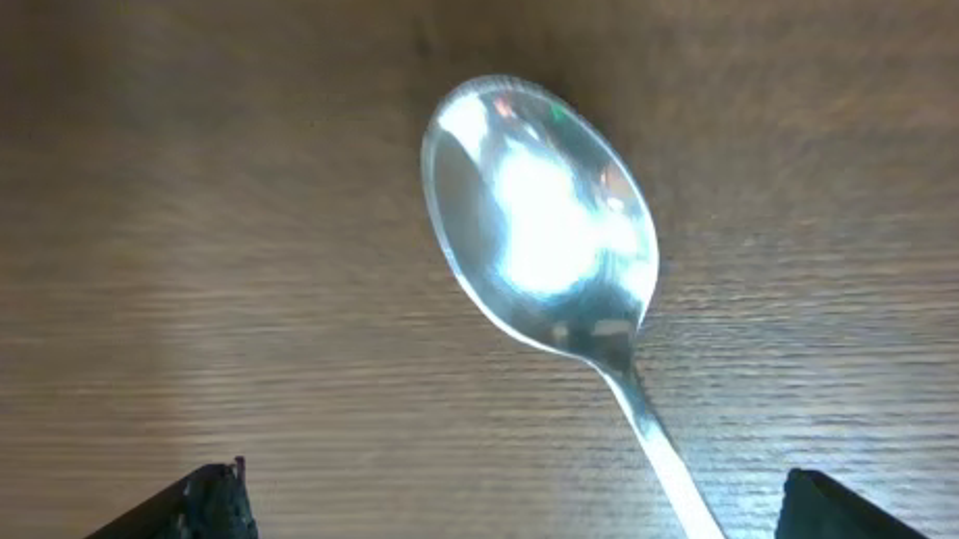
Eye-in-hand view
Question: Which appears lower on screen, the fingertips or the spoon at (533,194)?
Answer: The fingertips are lower in the image.

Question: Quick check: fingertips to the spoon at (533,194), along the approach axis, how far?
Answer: 2.4 inches from the fingertips.

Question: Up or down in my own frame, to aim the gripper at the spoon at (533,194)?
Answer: Go up.

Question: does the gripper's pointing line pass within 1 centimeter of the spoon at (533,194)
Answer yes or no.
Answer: No

